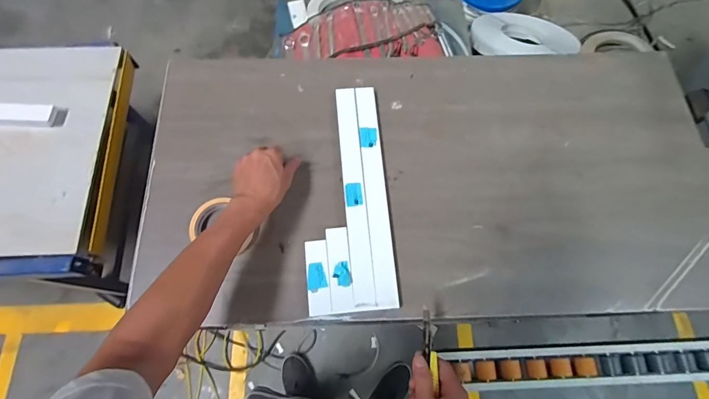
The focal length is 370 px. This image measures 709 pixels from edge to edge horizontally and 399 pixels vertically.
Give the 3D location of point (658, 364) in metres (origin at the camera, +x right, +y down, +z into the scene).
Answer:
(0.462, 0.252, 0.555)

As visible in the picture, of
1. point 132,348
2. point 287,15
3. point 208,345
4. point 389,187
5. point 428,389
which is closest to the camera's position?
point 132,348

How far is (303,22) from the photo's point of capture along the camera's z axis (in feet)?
3.506

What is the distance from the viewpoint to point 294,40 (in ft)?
3.483

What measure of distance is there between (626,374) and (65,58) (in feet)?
5.153

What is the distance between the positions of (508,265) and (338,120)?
381 millimetres

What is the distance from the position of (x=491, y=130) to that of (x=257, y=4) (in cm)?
175.2

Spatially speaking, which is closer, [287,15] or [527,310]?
[527,310]

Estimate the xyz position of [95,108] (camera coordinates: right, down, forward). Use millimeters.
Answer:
(-728, -255, 1028)

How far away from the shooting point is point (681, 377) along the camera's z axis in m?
0.546

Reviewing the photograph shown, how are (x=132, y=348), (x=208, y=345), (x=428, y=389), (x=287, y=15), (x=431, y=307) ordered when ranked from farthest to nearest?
(x=208, y=345) > (x=287, y=15) > (x=431, y=307) > (x=428, y=389) > (x=132, y=348)

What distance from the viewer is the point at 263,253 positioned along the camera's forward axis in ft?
1.954

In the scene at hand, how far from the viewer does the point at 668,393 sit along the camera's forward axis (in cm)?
136.1

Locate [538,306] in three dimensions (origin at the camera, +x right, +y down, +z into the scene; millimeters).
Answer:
(287, 166, 569)

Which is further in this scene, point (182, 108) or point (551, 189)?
point (182, 108)

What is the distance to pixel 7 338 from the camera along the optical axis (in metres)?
1.357

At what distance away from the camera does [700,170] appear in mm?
654

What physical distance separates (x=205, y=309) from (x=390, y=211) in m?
0.314

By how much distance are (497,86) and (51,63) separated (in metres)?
1.295

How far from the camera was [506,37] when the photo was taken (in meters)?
1.258

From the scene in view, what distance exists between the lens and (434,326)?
1434 mm

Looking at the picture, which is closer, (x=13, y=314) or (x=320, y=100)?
(x=320, y=100)

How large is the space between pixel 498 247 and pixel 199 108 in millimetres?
587
